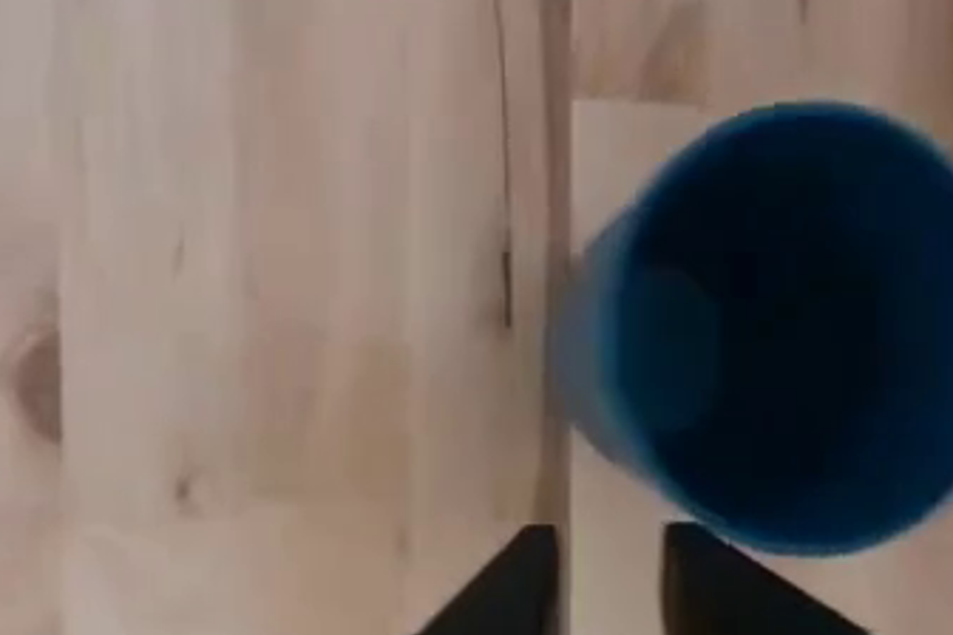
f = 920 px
How far in the gripper's pointing direction does the dark blue cup located at x=787, y=333 lie beyond the fingertips?
~12.9 cm

Give me the side offset to the dark blue cup located at x=787, y=333, measured from the fingertips.
Right: 5.4 cm

